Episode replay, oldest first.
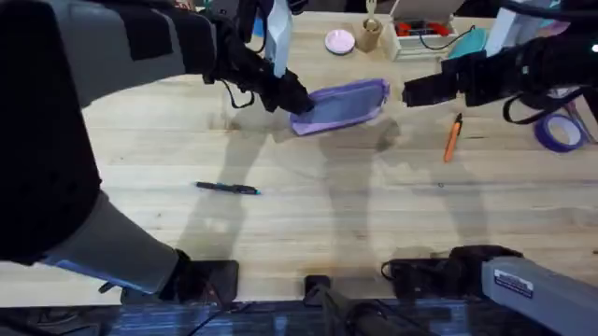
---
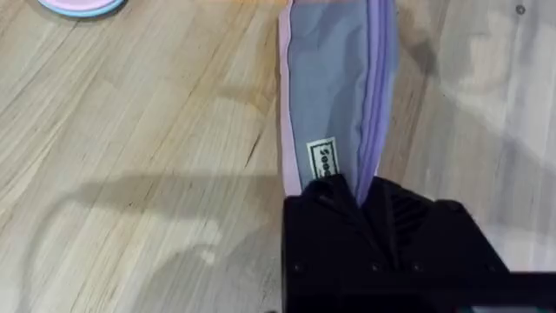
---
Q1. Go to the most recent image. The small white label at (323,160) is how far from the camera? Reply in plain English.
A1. The distance between the lens and the small white label at (323,160) is 21.1 centimetres.

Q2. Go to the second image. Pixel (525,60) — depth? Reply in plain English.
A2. By my estimate, pixel (525,60) is 35.2 centimetres from the camera.

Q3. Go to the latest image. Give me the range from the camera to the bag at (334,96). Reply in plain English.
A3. The bag at (334,96) lies at roughly 21.0 centimetres from the camera.

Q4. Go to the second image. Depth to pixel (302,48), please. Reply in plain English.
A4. The camera sees pixel (302,48) at a depth of 23.0 centimetres.

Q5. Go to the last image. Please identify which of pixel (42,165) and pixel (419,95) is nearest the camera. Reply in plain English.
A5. In the depth comparison of pixel (42,165) and pixel (419,95), the closer one is pixel (42,165).

